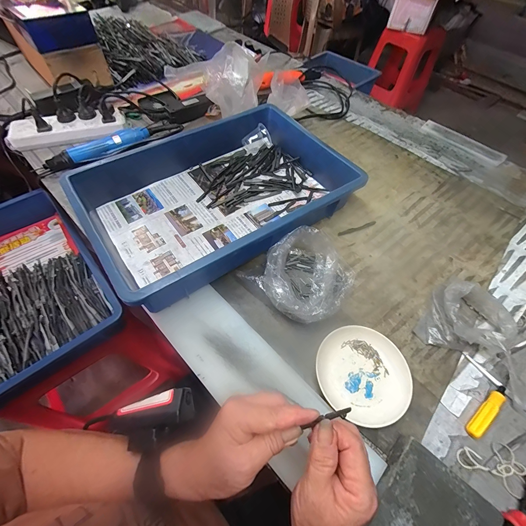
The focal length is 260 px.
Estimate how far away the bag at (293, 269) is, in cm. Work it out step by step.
Endpoints: (274, 244), (338, 309)
Actual size ≈ 13.7 cm
Apparent size = √((338 - 274)² + (309 - 244)²) = 91 px
Depth = focal length · actual size / apparent size = 260 · 13.7 / 91 = 39.1 cm
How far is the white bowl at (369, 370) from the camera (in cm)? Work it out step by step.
Endpoints: (364, 326), (364, 428)
Actual size ≈ 13.3 cm
Apparent size = 428 - 326 = 102 px
Depth = focal length · actual size / apparent size = 260 · 13.3 / 102 = 33.9 cm
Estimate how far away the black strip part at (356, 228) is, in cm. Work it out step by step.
Endpoints: (336, 235), (376, 222)
Actual size ≈ 7.6 cm
Apparent size = √((376 - 336)² + (235 - 222)²) = 42 px
Depth = focal length · actual size / apparent size = 260 · 7.6 / 42 = 47.0 cm
